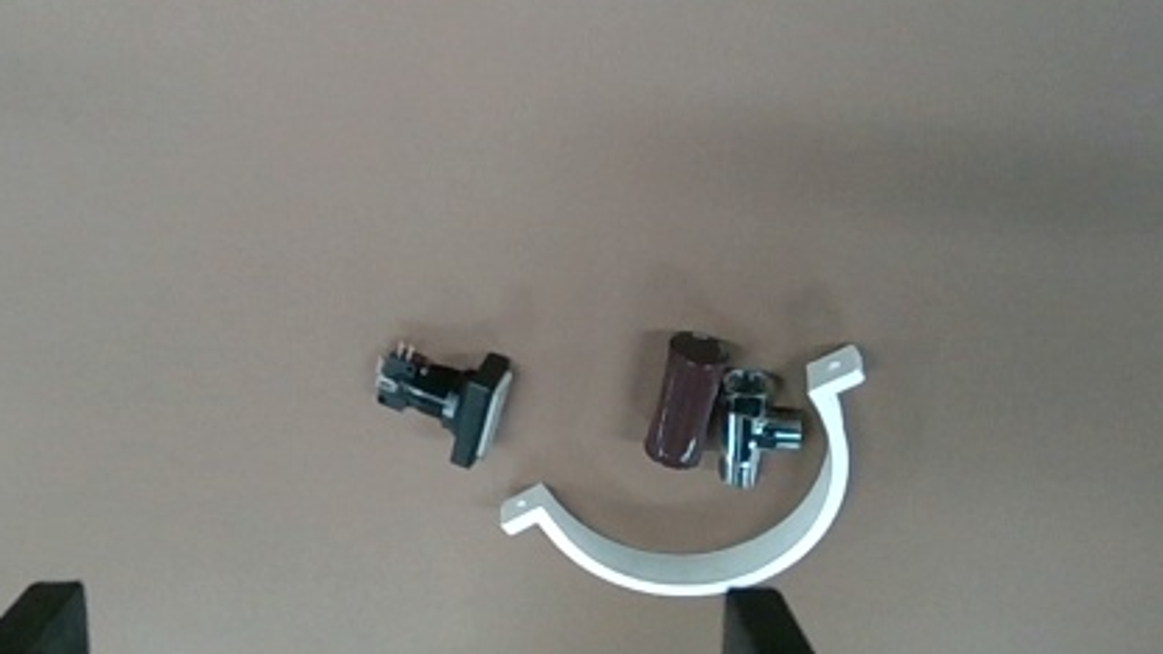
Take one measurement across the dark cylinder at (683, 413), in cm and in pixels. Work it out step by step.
Physical span ≈ 6.6 cm
Edge pixels: (670, 467), (704, 335)
Span in the image = sqrt((704 - 670)^2 + (467 - 335)^2) = 136 px
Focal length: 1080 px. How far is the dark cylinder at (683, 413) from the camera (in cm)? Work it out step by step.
Distance = focal length * physical span / span in the image = 1080 * 6.6 / 136 = 52.4 cm
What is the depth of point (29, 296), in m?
0.572
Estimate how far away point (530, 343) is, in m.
0.539
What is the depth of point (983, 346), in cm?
50.4
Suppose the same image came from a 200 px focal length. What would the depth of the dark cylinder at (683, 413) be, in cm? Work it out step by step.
Distance = focal length * physical span / span in the image = 200 * 6.6 / 136 = 9.7 cm
